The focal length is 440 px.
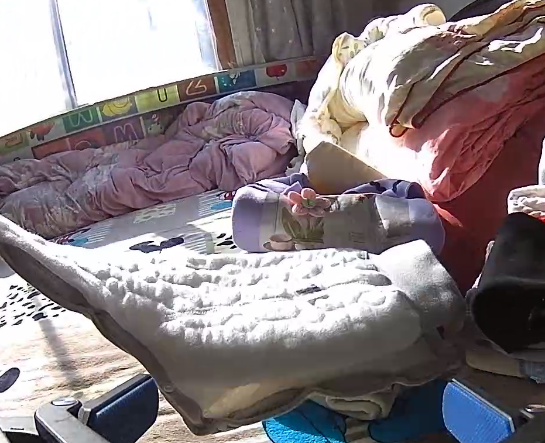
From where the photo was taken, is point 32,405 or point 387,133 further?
point 387,133

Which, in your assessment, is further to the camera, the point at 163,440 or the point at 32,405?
the point at 32,405

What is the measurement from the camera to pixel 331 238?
1.413ft

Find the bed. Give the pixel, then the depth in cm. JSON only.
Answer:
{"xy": [13, 349], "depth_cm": 68.9}

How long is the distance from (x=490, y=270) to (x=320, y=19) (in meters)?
1.649

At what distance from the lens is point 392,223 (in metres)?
0.429

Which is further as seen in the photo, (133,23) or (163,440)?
(133,23)

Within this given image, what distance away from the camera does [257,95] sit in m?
1.603

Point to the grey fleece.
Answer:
(247, 313)

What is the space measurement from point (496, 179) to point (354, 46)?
53.1cm

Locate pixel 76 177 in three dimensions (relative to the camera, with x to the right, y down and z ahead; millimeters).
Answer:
(-750, -184, 1570)

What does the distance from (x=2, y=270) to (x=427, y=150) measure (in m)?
1.243

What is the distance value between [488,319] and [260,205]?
0.793ft

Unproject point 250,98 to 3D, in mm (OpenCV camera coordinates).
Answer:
(-86, -462, 1597)

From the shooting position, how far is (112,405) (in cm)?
10.0

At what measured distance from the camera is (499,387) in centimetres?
29.6

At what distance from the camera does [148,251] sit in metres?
1.028

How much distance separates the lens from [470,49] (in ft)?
2.062

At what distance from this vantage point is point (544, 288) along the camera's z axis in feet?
0.887
